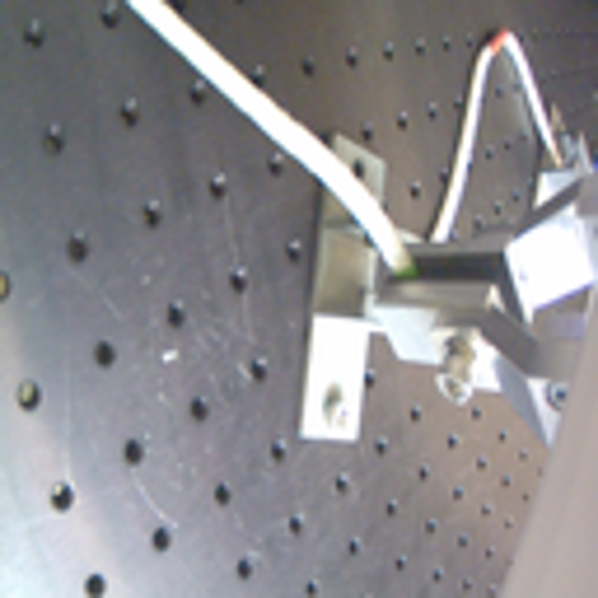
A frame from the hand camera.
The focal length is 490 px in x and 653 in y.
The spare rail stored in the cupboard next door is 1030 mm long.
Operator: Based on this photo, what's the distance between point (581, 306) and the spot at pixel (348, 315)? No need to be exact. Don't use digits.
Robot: three hundred three millimetres
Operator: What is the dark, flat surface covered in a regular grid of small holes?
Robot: It looks like a metal optical table or breadboard.
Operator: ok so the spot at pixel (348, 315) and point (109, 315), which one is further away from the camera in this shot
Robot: the spot at pixel (348, 315)
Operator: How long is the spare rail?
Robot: 1030 mm
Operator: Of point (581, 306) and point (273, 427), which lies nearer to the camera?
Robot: point (273, 427)
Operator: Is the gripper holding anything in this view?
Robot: It isn't clear, since no gripper fingers can be plainly seen closed around an object.
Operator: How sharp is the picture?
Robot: The picture is rather blurry and low in detail, with some bright parts washed out.
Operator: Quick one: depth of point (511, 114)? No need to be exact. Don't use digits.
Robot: two hundred eighty-one millimetres
